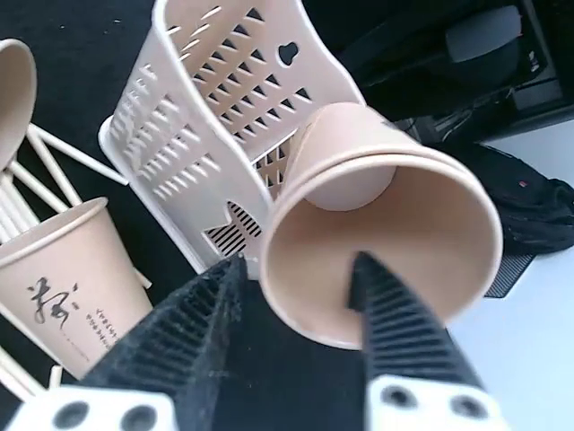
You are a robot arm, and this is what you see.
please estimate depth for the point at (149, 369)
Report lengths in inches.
3.5 inches
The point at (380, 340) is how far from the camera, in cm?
9.6 centimeters
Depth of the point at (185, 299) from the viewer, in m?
0.108 meters
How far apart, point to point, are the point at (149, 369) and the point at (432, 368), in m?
0.061 meters
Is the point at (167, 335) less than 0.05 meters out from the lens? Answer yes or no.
No
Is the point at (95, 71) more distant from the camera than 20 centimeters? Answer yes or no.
Yes
